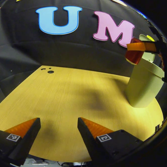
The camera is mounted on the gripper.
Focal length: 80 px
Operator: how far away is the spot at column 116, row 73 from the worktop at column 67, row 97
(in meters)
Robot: About 0.537 meters
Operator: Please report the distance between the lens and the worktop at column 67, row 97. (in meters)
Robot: About 0.409 meters
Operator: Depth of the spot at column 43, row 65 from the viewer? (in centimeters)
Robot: About 66.8 centimeters
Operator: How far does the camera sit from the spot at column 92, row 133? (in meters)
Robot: About 0.096 meters
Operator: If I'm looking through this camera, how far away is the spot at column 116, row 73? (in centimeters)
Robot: About 72.0 centimeters
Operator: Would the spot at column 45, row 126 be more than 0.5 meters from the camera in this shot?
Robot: Nope
